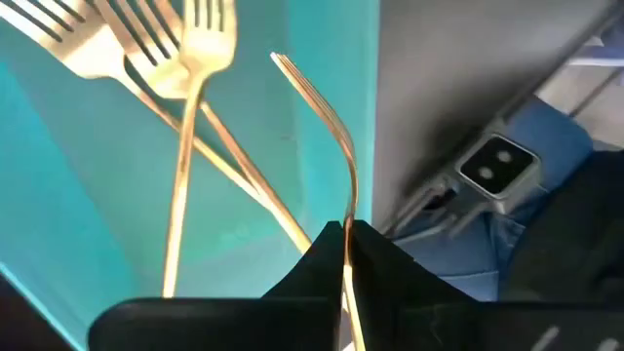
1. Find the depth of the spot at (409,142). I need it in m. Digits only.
0.232
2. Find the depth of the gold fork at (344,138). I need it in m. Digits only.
0.116
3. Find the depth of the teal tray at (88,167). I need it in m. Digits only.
0.143
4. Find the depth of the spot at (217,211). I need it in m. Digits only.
0.184
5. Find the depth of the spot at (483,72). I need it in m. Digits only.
0.228
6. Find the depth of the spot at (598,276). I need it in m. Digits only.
0.363
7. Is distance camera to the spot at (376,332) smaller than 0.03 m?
no
